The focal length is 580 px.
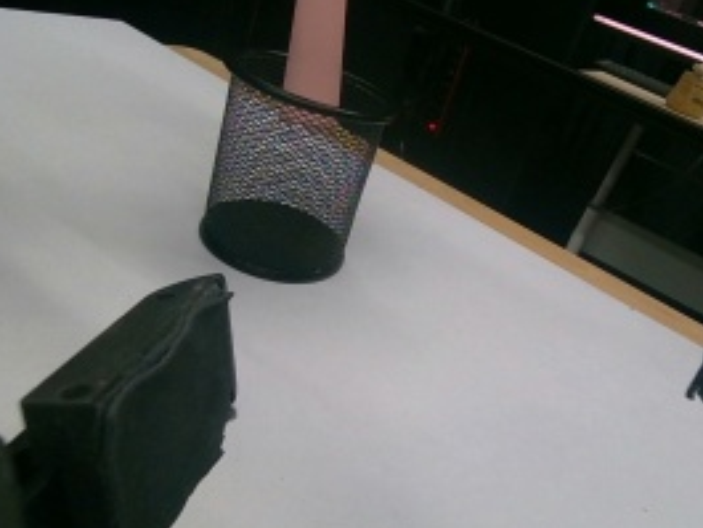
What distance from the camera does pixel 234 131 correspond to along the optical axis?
0.953 ft

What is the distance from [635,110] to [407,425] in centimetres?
100.3

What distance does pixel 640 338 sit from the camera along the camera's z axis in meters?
0.38

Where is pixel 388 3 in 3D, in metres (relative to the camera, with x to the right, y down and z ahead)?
(0.087, -0.592, 1.310)

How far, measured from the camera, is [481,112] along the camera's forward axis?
1.90 metres

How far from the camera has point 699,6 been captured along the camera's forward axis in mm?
1352

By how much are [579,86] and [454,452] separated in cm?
101.6

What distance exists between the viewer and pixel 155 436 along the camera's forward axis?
70mm

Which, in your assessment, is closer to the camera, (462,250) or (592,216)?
(462,250)

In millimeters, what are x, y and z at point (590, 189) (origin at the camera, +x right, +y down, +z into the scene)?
(721, -224, 1668)

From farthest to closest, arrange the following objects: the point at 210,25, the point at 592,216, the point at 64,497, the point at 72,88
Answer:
the point at 592,216 → the point at 210,25 → the point at 72,88 → the point at 64,497

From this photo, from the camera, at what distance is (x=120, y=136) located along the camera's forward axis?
0.41m

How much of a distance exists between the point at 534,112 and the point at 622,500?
66.60 inches

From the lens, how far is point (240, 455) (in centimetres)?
21.1

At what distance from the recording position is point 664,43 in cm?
141.2

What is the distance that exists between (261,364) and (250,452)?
49 mm

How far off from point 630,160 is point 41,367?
172.1 centimetres

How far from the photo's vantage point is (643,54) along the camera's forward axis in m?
1.45

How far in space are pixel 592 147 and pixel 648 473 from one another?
5.130ft

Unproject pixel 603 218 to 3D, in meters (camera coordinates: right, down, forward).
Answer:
(0.761, -0.136, 1.663)

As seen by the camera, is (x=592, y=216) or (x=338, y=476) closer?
(x=338, y=476)

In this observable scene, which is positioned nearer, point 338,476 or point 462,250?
point 338,476

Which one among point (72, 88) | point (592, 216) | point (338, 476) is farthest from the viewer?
point (592, 216)
